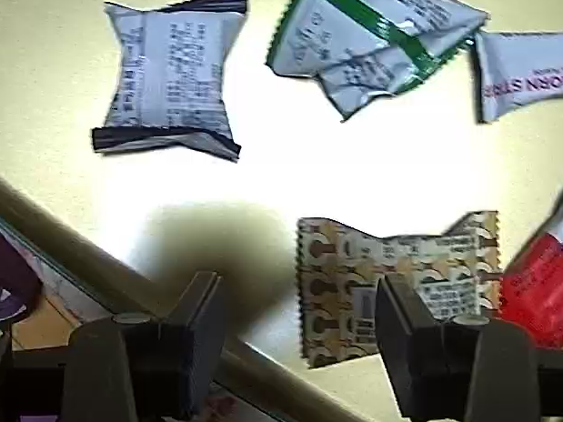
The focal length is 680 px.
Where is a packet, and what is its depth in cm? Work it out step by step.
Location: (171, 65)
Opposite edges: (165, 145), (172, 5)
Size in the image = sqrt((172 - 165)**2 + (145 - 5)**2) = 140 px
Actual size ~ 4.7 cm
Distance from the camera = focal length * actual size / size in the image = 680 * 4.7 / 140 = 22.8 cm
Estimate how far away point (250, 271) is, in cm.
23.3
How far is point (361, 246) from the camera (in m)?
0.223
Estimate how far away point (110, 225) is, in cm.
23.1
